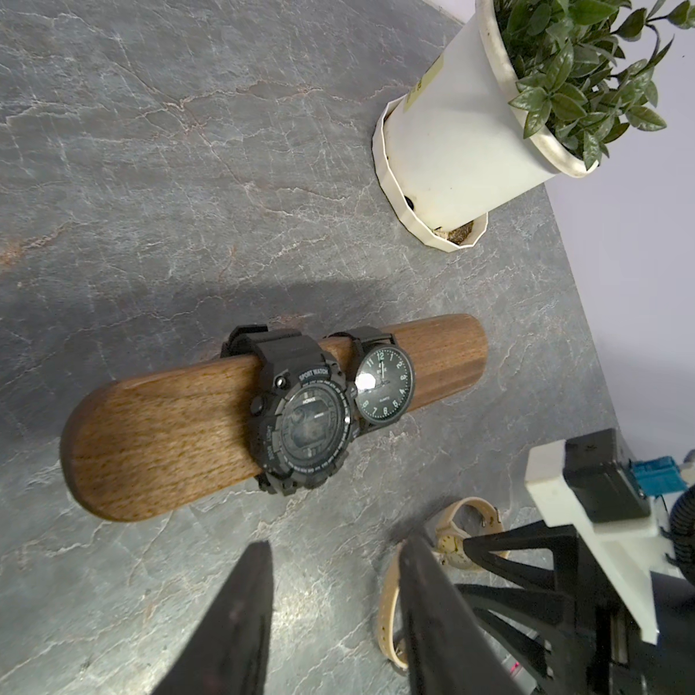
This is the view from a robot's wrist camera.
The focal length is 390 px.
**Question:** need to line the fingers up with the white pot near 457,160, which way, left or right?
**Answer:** right

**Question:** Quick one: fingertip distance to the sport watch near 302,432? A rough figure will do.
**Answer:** approx. 7 centimeters

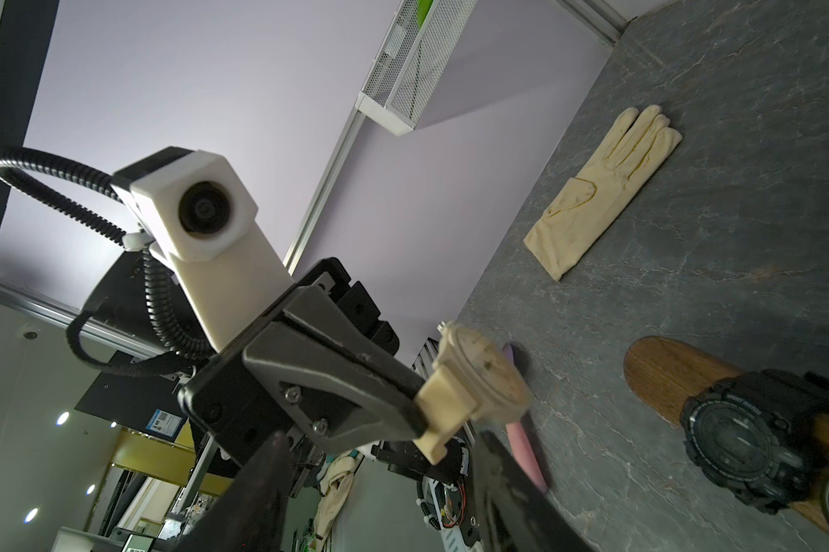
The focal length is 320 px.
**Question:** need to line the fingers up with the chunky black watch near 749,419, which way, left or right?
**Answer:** right

